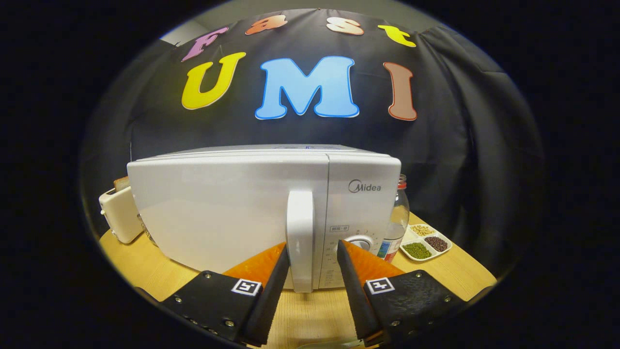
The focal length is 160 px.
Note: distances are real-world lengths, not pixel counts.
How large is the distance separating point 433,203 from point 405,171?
0.810 ft

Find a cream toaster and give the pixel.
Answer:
(118, 213)

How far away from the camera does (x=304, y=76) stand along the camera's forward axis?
1.443ft

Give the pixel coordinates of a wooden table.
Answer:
[145, 261]

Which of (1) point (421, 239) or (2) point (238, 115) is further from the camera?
(2) point (238, 115)

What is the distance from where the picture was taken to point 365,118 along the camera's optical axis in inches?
19.33

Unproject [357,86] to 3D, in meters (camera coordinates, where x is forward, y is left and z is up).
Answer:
(0.454, -0.154, 0.386)

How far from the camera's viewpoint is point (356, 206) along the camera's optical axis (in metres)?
0.14

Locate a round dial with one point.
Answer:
(361, 243)

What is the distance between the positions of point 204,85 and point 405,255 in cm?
94.0

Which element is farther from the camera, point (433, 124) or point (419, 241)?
point (433, 124)

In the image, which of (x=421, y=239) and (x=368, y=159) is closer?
(x=368, y=159)

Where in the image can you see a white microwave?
(264,213)

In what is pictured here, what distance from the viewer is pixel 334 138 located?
50.8cm

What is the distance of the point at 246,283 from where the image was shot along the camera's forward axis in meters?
0.06

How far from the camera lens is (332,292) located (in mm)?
201

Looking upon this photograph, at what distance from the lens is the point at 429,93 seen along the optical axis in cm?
45.5

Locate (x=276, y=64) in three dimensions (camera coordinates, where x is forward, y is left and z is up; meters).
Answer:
(0.421, 0.139, 0.493)

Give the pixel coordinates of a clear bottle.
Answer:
[396, 220]

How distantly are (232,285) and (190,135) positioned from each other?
26.50 inches

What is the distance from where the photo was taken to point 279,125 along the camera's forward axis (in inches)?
19.25

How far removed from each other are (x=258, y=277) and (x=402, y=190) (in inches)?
8.43

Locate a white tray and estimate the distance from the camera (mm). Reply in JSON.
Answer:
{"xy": [426, 242], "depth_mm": 286}
